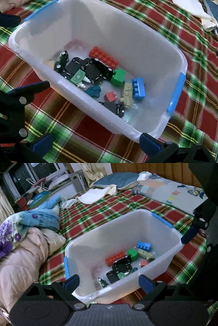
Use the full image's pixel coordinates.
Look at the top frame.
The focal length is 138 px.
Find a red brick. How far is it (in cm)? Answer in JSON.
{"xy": [104, 56], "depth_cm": 30.5}
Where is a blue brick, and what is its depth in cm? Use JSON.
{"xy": [138, 88], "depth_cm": 28.8}
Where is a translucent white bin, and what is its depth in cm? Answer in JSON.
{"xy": [116, 24], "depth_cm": 22.9}
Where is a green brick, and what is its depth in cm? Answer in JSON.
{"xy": [118, 76], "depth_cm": 28.5}
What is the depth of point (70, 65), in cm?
29.0
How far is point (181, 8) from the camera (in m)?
0.502
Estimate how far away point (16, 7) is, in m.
0.365
